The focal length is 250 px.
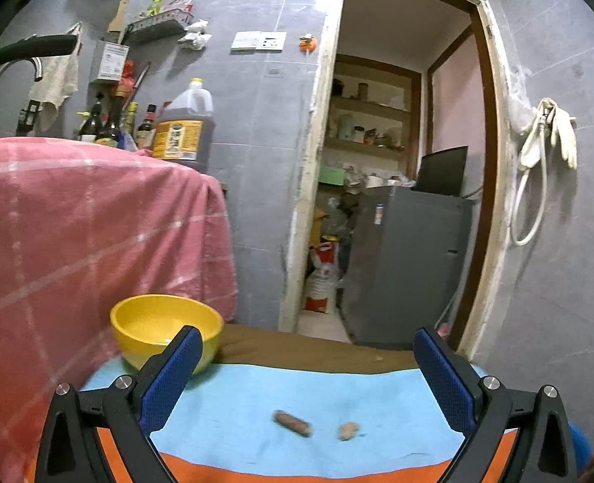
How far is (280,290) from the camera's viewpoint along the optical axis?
74.1 centimetres

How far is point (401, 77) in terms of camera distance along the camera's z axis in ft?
5.72

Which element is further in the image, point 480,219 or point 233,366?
point 480,219

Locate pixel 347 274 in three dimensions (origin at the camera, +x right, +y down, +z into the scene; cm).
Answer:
(31.8, 20.3, 154.6)

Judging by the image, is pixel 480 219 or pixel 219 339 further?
pixel 480 219

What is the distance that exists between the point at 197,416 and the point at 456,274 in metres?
1.27

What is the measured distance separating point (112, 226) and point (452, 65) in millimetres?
2033

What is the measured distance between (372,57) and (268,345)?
91.98 inches

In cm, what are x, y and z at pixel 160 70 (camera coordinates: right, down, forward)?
(-49.5, -62.3, 65.2)

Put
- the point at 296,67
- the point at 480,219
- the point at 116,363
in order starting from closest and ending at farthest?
1. the point at 116,363
2. the point at 296,67
3. the point at 480,219

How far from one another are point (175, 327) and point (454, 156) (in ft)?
4.67

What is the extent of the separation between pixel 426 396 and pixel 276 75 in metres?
0.84

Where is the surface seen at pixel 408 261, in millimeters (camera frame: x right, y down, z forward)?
(514, 88, 1085)

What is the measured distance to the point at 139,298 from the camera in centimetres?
28.3

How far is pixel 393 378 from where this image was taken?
0.27m

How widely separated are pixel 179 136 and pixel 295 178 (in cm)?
34.1

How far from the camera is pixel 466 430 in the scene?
0.05m

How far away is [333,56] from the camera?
66.6 centimetres

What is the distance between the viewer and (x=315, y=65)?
0.64 metres

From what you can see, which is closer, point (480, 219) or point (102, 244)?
point (102, 244)

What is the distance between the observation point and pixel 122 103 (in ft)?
1.67

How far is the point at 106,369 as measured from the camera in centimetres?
20.8

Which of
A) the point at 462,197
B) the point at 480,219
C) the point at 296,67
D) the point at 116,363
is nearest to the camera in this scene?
the point at 116,363
